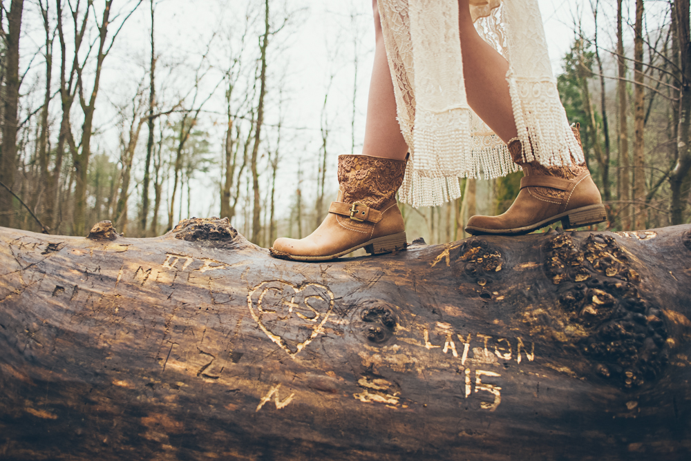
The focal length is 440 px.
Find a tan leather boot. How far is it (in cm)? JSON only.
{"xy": [546, 199], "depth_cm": 84.5}
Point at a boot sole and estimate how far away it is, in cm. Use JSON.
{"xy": [565, 219], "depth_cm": 85.6}
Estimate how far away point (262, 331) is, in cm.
68.7
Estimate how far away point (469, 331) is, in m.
0.698
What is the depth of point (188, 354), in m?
0.660
